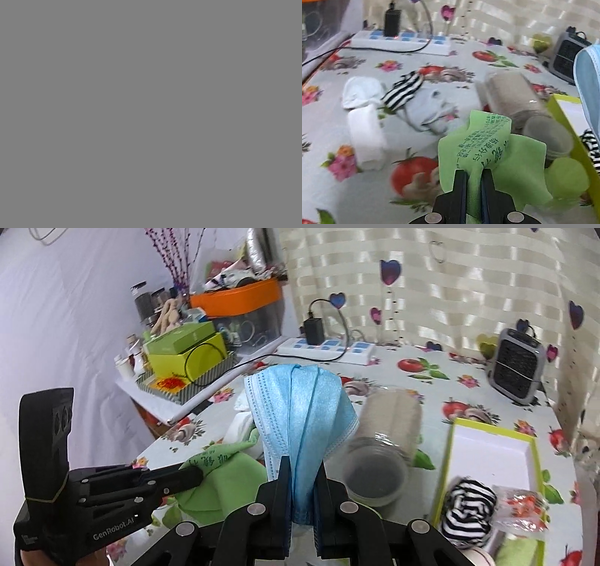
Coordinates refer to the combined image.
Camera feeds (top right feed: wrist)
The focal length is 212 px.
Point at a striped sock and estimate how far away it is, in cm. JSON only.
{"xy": [402, 94], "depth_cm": 26.4}
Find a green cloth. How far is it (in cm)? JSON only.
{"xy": [491, 160], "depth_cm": 12.6}
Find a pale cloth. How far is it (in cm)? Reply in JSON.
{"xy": [430, 108], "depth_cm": 27.0}
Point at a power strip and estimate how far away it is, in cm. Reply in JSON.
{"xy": [402, 42], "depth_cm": 46.7}
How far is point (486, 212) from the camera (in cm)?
8.3
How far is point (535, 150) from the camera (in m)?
0.144
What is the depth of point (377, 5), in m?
0.521
